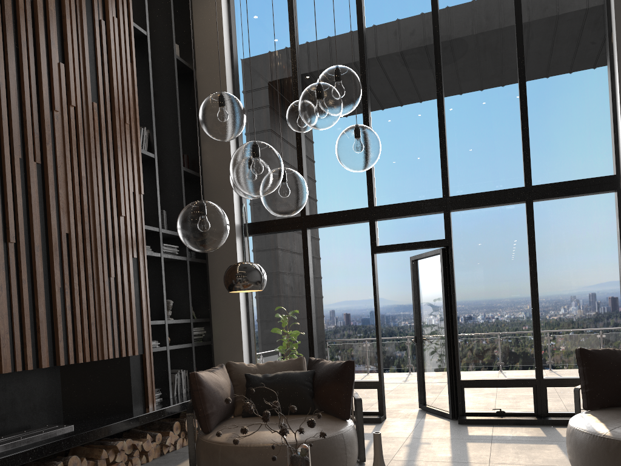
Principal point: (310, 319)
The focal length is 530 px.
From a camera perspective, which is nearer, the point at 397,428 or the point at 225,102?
the point at 225,102

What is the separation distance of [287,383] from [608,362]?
2.65 m

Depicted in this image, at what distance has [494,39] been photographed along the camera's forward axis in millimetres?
5816

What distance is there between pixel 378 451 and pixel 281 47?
5.96 m

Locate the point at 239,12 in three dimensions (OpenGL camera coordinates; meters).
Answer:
(-0.91, 3.97, -6.87)

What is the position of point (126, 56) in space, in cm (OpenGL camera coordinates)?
(-183, 261, -527)

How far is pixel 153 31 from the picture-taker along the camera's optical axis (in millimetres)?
6445

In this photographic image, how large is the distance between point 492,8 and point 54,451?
20.2 feet

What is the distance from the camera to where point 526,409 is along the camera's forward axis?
19.0 ft

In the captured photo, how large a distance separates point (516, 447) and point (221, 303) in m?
3.85

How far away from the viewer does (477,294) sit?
5.95m

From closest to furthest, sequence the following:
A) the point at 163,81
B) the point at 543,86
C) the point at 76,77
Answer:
the point at 76,77
the point at 543,86
the point at 163,81

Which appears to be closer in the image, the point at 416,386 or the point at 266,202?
the point at 266,202

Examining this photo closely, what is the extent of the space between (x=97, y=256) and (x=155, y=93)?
2.79 m

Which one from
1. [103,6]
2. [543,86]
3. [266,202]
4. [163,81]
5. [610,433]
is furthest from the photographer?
[163,81]

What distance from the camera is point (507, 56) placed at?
578 centimetres

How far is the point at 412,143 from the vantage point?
20.2ft

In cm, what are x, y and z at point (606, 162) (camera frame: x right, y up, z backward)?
(305, 161, -548)

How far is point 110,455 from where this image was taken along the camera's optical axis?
4516 mm

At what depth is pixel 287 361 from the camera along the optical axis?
517cm

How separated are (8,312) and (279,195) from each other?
8.28 feet

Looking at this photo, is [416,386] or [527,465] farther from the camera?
[416,386]

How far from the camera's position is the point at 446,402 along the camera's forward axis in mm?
6237
